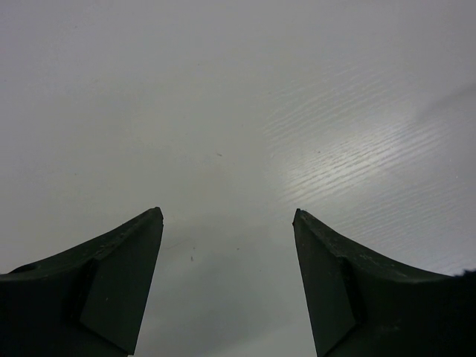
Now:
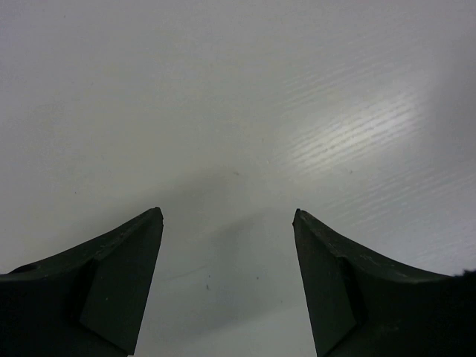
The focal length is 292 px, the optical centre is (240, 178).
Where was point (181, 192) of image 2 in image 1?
[170, 171]
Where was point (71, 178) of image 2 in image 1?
[73, 161]
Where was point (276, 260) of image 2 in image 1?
[255, 231]
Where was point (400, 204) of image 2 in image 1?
[363, 179]
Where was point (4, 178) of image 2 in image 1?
[13, 162]
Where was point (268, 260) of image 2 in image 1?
[248, 231]
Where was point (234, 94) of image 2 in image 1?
[218, 88]
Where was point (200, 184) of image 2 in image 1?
[187, 164]
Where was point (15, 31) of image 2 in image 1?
[35, 40]
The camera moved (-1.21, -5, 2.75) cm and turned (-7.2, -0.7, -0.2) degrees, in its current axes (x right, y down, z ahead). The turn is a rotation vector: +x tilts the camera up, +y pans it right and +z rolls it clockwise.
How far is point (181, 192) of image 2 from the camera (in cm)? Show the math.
Match in image 1: (170, 171)
Lens distortion: small
Without the rotation = (170, 171) rotated by (7.2, 0.7, 0.2) degrees = (173, 134)
Shift in y = 134 − 192 = -58 px
Pixels from centre = 134 − 178 = -44 px
Depth = (focal length × move down − pixels from centre × move ahead) / shift = (292 × (-5) − (-44) × 2.75) / (-58) = (-1460 − (-121)) / (-58) = -1339 / (-58) = 23.1 cm
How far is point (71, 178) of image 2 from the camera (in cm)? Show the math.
Match in image 1: (73, 161)
Lens distortion: small
Without the rotation = (73, 161) rotated by (7.2, 0.7, 0.2) degrees = (75, 123)
Shift in y = 123 − 178 = -55 px
Pixels from centre = 123 − 178 = -55 px
Depth = (focal length × move down − pixels from centre × move ahead) / shift = (292 × (-5) − (-55) × 2.75) / (-55) = (-1460 − (-151.25)) / (-55) = -1308.75 / (-55) = 23.8 cm
